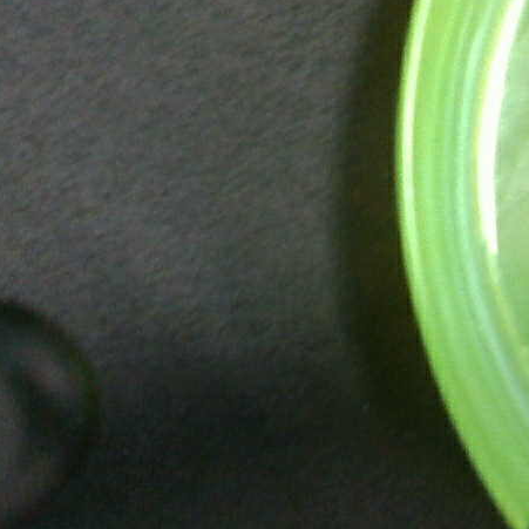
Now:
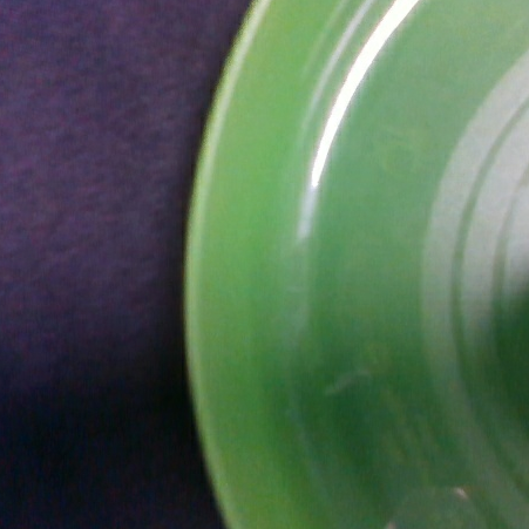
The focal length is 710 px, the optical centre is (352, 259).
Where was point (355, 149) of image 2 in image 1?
[525, 51]
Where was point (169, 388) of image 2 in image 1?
[358, 315]
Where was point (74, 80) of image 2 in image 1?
[232, 13]
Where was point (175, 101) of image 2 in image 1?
[335, 24]
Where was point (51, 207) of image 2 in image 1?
[222, 145]
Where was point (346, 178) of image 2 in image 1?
[519, 82]
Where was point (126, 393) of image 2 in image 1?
[316, 324]
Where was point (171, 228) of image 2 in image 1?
[344, 153]
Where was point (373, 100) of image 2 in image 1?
out of view
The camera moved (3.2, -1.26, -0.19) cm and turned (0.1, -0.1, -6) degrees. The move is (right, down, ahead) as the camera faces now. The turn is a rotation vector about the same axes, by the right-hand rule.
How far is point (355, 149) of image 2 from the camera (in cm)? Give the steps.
Match in image 1: (525, 51)
Lens distortion: small
Corrected for the turn = (525, 51) rotated by (-0.1, 0.1, 6) degrees = (547, 72)
Disparity in x = 547 - 355 = 192 px
Pixels from centre = 547 - 352 = 195 px
Depth = (focal length * move right - pixels from centre * move ahead) / disparity = (710 * 3.2 - 195 * (-0.19)) / 192 = (2272 - (-37.05)) / 192 = 2309.05 / 192 = 12.0 cm
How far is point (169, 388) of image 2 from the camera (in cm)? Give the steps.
Match in image 1: (358, 315)
Lens distortion: small
Corrected for the turn = (358, 315) rotated by (-0.1, 0.1, 6) degrees = (353, 317)
Disparity in x = 353 - 169 = 184 px
Pixels from centre = 353 - 352 = 1 px
Depth = (focal length * move right - pixels from centre * move ahead) / disparity = (710 * 3.2 - 1 * (-0.19)) / 184 = (2272 - (-0.19)) / 184 = 2272.19 / 184 = 12.3 cm
